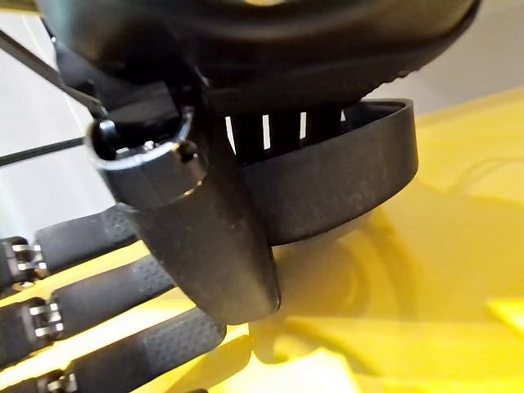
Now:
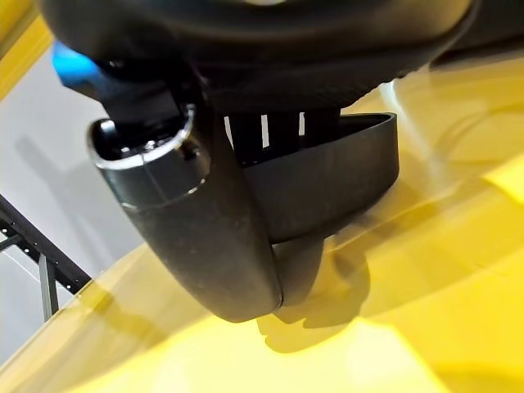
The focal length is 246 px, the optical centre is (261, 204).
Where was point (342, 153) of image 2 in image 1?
moved
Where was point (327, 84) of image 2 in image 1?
on the gripper
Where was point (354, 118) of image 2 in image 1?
on the gripper
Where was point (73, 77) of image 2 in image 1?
on the gripper
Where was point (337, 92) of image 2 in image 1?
on the gripper
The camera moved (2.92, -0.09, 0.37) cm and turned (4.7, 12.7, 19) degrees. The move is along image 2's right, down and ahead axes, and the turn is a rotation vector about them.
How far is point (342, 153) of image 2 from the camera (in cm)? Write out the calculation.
Match in image 1: it moved, so can't triangulate
Estimated depth ≈ 8.6 cm
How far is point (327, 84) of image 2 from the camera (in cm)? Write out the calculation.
Match in image 1: it moves with the camera, so can't triangulate
Estimated depth ≈ 6.0 cm
